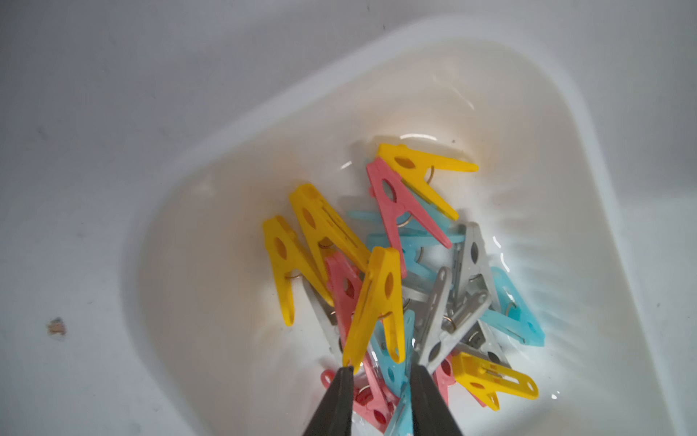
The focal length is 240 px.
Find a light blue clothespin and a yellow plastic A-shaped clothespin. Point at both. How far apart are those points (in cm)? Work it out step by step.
Light blue clothespin: pixel (516, 321), depth ≈ 14.6 cm
Yellow plastic A-shaped clothespin: pixel (477, 374), depth ≈ 13.8 cm
Offset across the image ≈ 3.7 cm
Depth offset = 14.6 - 13.8 = 0.8 cm
Total distance = sqrt(offset across the image^2 + depth offset^2) = sqrt(3.7^2 + 0.8^2) = 3.8 cm
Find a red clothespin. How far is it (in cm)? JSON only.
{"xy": [403, 203], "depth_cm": 12.5}
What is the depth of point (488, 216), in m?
0.146
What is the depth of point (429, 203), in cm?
13.2
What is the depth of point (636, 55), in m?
0.148
